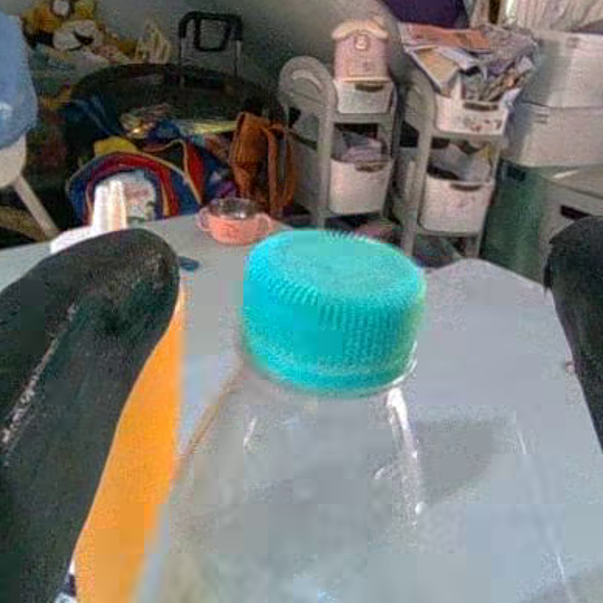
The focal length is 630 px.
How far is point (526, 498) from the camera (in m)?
0.36
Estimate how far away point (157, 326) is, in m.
0.09
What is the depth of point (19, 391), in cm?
6.1
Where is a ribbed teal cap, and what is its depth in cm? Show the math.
Position in the image: (332, 310)
Edges: (243, 305), (420, 323)
Apparent size = √((420 − 243)² + (323 − 305)²) = 178 px
Real size ≈ 2.7 cm
Depth = focal length × real size ÷ apparent size = 630 × 2.7 ÷ 178 = 9.6 cm
